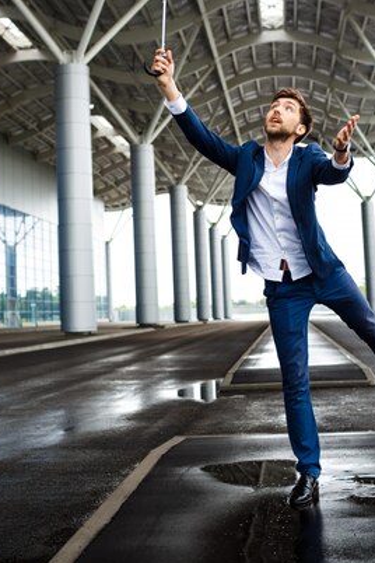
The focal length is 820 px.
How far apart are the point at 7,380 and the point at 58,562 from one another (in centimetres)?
1036

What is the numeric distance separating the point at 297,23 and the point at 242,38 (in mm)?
3535

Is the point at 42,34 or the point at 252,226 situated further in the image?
the point at 42,34

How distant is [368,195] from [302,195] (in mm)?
65793

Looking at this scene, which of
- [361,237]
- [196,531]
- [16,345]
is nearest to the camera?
[196,531]

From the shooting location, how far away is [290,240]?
171 inches

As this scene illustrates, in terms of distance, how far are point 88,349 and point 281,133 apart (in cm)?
1884

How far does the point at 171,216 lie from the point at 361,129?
15.5 meters

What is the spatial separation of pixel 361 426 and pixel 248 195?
10.2 feet

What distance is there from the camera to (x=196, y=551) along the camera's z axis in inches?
131

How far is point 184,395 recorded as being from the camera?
988cm

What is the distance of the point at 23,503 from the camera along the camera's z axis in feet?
14.8

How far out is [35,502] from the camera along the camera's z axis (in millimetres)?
4548

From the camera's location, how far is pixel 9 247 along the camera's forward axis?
5800 centimetres

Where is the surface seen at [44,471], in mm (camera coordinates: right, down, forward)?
(-938, 1238, 5457)

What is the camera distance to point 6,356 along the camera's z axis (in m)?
20.3

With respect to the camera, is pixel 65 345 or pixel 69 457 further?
pixel 65 345

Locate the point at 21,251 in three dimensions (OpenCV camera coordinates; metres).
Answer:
(-12.19, -2.23, 60.35)

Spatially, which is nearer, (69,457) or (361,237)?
(69,457)

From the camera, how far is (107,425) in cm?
759

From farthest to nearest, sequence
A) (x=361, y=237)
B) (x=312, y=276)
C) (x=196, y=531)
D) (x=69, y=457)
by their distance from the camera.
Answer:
(x=361, y=237) > (x=69, y=457) > (x=312, y=276) > (x=196, y=531)

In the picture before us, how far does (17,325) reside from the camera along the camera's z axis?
5774 cm

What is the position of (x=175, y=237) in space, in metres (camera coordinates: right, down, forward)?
(-0.87, -3.24, 59.91)
